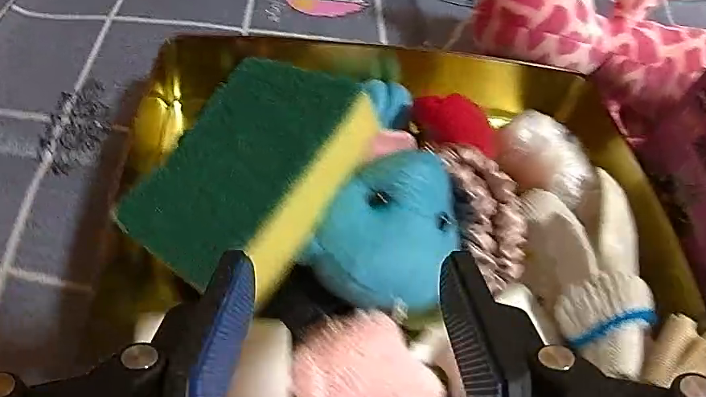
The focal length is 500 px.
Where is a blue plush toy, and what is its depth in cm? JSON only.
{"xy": [386, 234], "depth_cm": 18.9}
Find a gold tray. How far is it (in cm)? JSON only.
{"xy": [189, 67], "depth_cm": 27.3}
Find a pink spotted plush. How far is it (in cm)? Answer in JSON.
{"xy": [533, 12], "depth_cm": 29.3}
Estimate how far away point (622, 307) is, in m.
0.184
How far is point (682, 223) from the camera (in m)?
0.225
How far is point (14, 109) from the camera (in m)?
0.261
